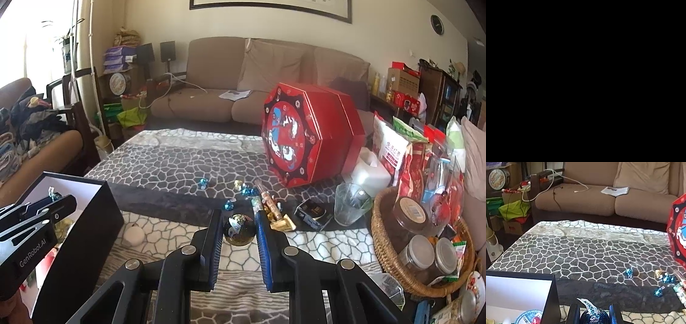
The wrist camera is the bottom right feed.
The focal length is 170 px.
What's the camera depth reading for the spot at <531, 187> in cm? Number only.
128
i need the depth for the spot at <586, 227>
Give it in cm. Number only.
73
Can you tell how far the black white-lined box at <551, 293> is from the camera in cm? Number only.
26
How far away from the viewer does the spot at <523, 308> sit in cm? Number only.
34
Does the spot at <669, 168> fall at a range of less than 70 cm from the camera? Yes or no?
No.
